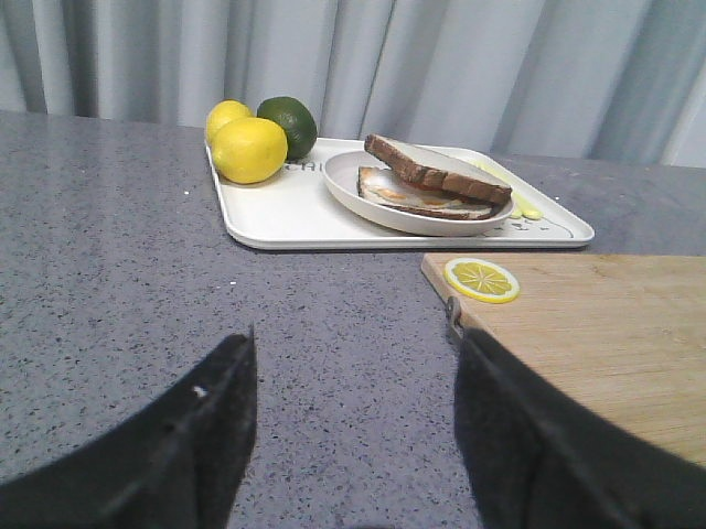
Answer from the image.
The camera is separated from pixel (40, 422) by 26.1 cm.
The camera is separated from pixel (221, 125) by 56.2 cm.
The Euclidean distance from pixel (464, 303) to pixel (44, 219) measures 32.8 cm.
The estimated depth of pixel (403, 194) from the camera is 51.4 cm.
